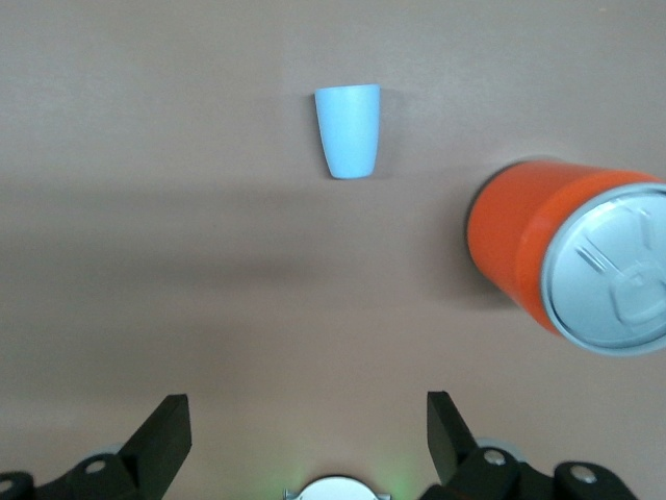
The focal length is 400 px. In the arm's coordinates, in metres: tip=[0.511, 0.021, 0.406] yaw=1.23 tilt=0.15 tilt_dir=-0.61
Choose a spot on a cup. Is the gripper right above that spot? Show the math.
Cup: pixel (349, 129)
Going straight down, the gripper lands at: (336, 217)
Offset right in the image: about 0.017 m
Offset up in the image: about 0.115 m
Image right, in the arm's axes = (cos(yaw), sin(yaw)) = (cos(1.23), sin(1.23)) = (0.334, 0.942)
Image up, in the arm's axes = (-sin(yaw), cos(yaw)) = (-0.942, 0.334)
Move = offset right * image right + offset up * image up = 0.017 * (0.334, 0.942) + 0.115 * (-0.942, 0.334) = (-0.103, 0.054) m
Goal = tip + move = (0.511, 0.021) + (-0.103, 0.054) = (0.408, 0.075) m
Length of the move = sqrt((-0.103)^2 + 0.054^2) = 0.116 m
Lined up (within 0.02 m)? 0.116 >= 0.02, so no
